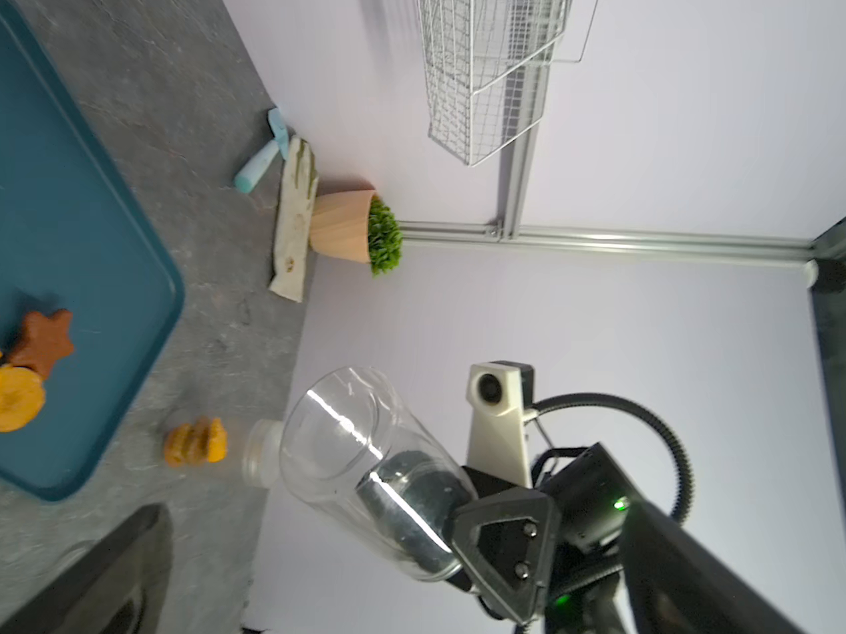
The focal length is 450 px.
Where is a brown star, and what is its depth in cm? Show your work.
Location: (42, 348)
Endpoints: (21, 329), (72, 352)
Span in pixels = sqrt((72 - 21)^2 + (352 - 329)^2) = 56 px
True span: about 3.8 cm
Depth = focal length * true span / span in pixels = 450 * 3.8 / 56 = 30.5 cm
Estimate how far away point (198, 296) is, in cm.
53.1
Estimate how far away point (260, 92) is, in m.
0.64
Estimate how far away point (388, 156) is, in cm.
78.4
